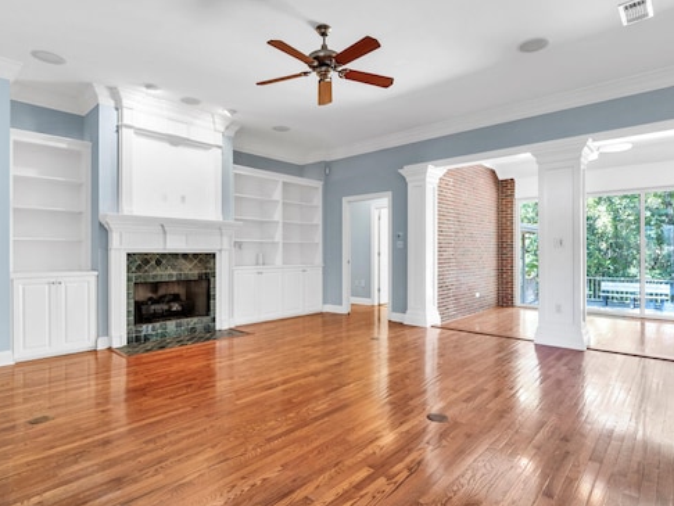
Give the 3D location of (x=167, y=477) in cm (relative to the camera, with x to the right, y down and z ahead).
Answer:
(-88, 116, 217)

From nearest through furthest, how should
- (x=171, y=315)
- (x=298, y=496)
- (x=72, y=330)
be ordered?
(x=298, y=496)
(x=72, y=330)
(x=171, y=315)

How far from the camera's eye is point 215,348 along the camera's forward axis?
16.3 ft

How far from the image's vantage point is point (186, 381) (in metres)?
3.73

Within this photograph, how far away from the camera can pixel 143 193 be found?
5231 millimetres

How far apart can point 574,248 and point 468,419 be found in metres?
3.06

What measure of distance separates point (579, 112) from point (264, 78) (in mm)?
3714

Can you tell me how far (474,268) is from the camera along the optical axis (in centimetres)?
765

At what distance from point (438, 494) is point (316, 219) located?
6169 millimetres

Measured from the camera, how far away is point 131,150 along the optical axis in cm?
509

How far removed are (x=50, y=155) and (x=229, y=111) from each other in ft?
7.44

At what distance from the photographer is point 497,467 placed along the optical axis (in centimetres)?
224

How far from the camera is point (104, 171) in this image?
4.96 m

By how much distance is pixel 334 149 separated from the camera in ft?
24.9

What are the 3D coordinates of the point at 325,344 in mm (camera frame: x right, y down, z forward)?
(-144, 1130, 5155)

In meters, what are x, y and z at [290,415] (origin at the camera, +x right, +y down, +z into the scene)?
(-0.33, 1.15, 2.97)

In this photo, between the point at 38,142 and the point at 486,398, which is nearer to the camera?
the point at 486,398

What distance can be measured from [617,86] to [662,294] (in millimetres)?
4286

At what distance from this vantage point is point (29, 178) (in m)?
4.86

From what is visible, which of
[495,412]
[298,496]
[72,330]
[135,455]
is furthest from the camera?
[72,330]

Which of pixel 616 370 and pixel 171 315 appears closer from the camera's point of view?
pixel 616 370

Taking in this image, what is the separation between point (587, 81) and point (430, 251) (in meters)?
2.96

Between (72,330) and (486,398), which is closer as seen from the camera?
(486,398)
